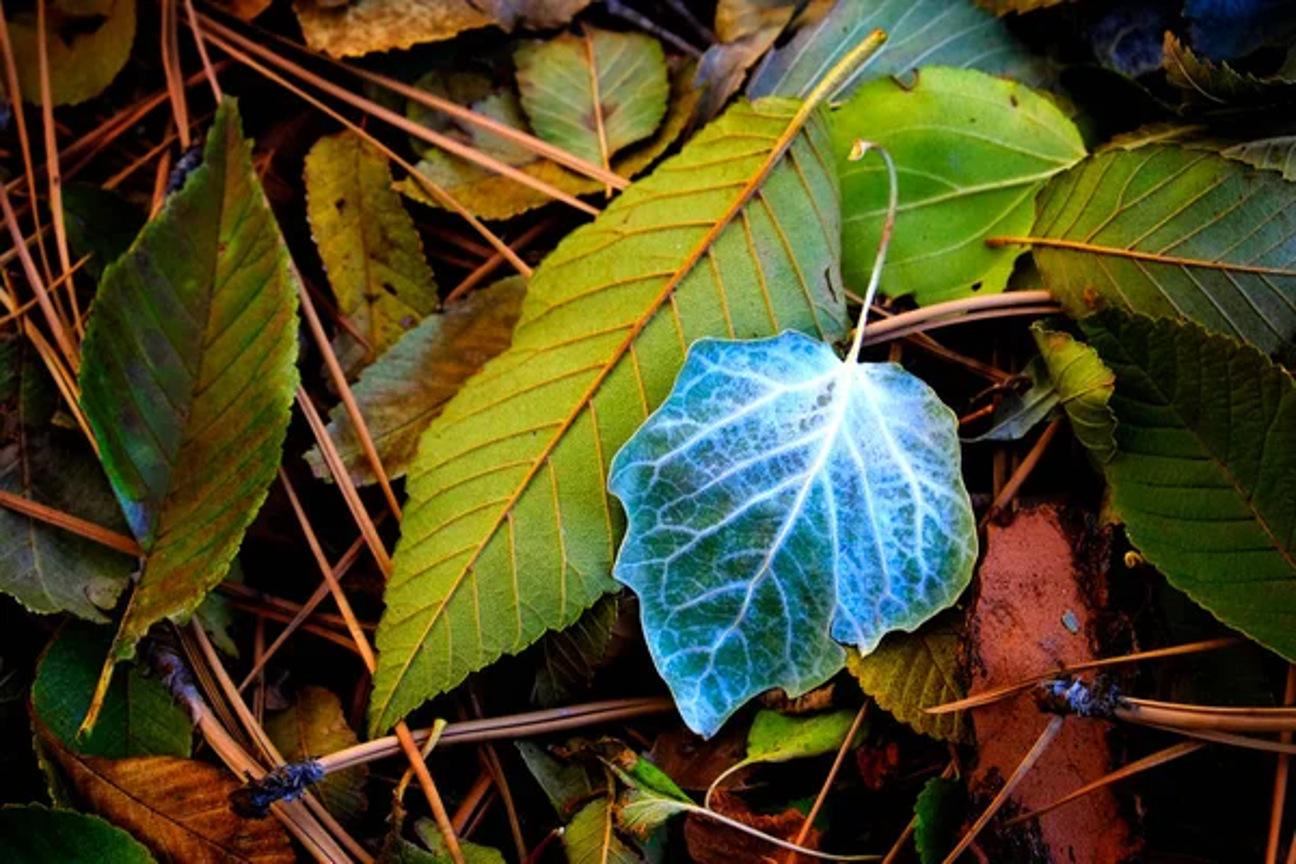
What does the leaf midrib at column 605, row 374 measure lengthwise in m? No need to be exact.

I'd put the leaf midrib at column 605, row 374 at 0.12 m.

Teleop here, how wide is the glowing blue leaf at column 787, row 519 so I can set the jaws in m? No need to be exact.

The glowing blue leaf at column 787, row 519: about 0.06 m.

Based on this photo, what's the distance between the leaf midrib at column 605, row 374 and the glowing blue leaf at column 787, row 519 in m? No need to be exact.

The distance is about 0.03 m.

From the camera, how far is the leaf midrib at column 605, row 374 in m? No need to be exact.

0.21 m from the camera.

